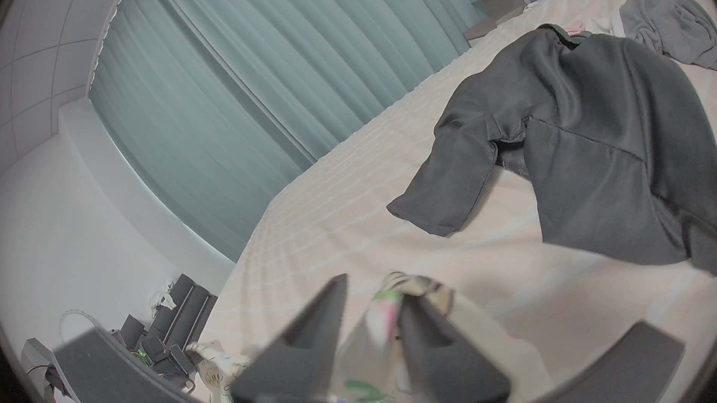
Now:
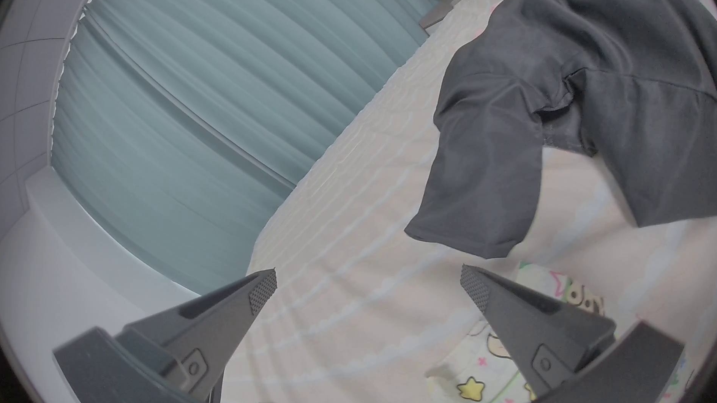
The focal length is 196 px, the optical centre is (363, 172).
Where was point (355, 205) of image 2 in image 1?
[360, 185]
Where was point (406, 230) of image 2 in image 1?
[388, 207]
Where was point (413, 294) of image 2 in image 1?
[379, 252]
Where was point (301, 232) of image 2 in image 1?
[313, 200]
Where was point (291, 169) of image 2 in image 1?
[316, 145]
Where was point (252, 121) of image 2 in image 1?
[290, 95]
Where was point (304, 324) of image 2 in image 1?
[297, 267]
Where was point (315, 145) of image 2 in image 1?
[342, 128]
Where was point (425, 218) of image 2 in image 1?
[402, 200]
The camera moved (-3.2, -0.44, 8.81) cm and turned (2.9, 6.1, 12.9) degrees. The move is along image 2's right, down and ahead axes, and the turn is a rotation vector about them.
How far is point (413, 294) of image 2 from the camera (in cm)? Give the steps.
Same point in image 1: (379, 252)
Lens distortion: too large to triangulate
Depth by eye ≈ 18.9 cm
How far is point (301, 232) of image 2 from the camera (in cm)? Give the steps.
Same point in image 1: (313, 200)
Lens distortion: small
With the camera's turn undone = (313, 200) rotated by (-2.9, -6.1, -12.9) degrees = (299, 225)
Disparity in y = 225 - 232 = -7 px, too small to triangulate
Depth by eye ≈ 55.4 cm
